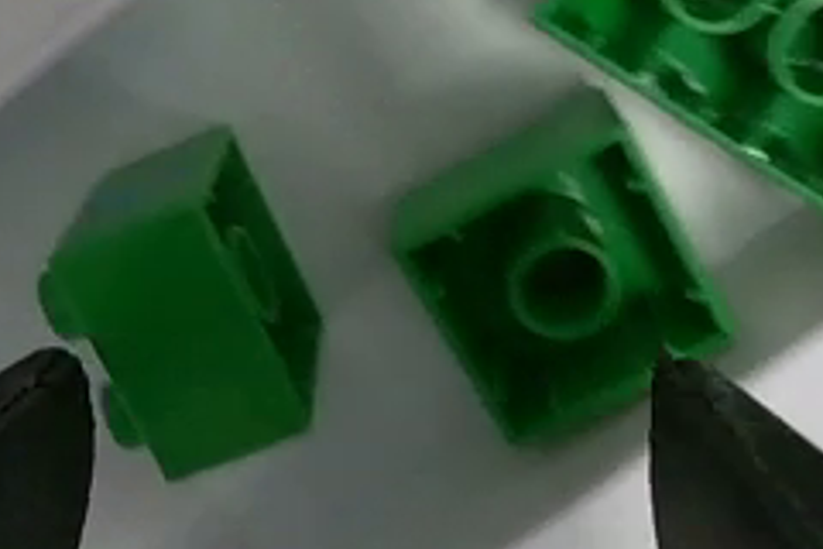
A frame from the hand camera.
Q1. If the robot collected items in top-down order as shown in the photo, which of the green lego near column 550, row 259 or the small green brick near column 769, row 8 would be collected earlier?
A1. the small green brick

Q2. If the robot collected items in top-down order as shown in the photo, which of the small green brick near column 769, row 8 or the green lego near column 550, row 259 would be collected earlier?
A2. the small green brick

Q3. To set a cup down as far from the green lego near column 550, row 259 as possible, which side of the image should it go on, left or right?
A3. left

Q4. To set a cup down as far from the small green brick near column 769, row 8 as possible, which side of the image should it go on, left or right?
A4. left

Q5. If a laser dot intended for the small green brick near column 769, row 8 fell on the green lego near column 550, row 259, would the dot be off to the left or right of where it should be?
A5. left

